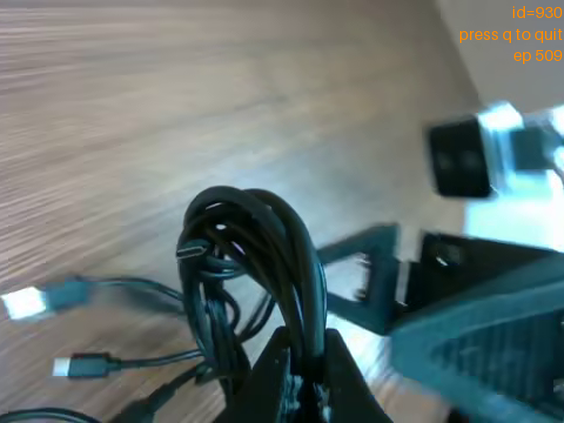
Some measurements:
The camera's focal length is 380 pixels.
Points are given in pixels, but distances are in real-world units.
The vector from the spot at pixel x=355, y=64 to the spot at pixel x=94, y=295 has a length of 41 cm.
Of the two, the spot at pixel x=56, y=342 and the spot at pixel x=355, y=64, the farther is the spot at pixel x=355, y=64.
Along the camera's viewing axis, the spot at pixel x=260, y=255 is 11 cm out.
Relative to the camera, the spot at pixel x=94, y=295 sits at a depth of 23 cm.
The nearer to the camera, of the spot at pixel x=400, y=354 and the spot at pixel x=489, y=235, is the spot at pixel x=400, y=354.
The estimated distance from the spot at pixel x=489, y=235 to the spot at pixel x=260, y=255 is 13 cm.
